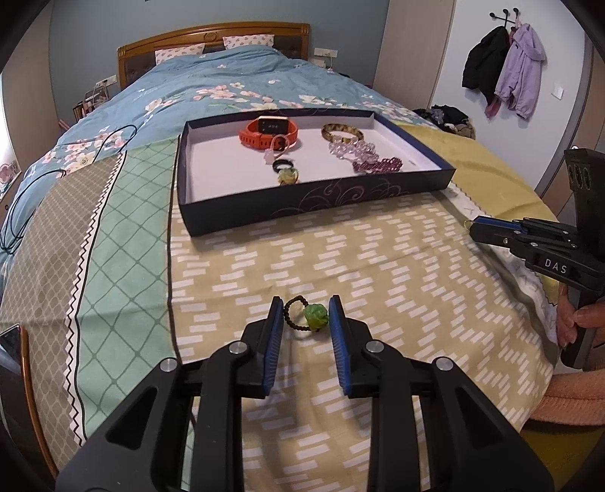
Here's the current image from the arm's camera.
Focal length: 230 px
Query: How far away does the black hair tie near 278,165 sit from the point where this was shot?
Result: 23.5 centimeters
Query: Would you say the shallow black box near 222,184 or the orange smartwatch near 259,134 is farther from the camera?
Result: The orange smartwatch
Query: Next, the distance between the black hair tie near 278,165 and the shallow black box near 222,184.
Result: 6.3 centimeters
